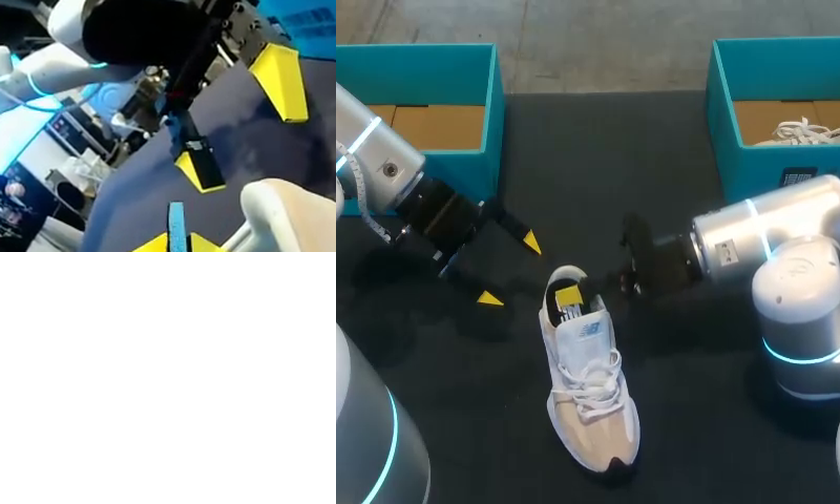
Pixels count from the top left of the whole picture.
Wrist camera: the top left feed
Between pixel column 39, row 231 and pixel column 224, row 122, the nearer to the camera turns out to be pixel column 224, row 122.
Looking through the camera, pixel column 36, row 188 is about 2.75 m away.
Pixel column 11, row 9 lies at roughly 5.09 m from the camera.
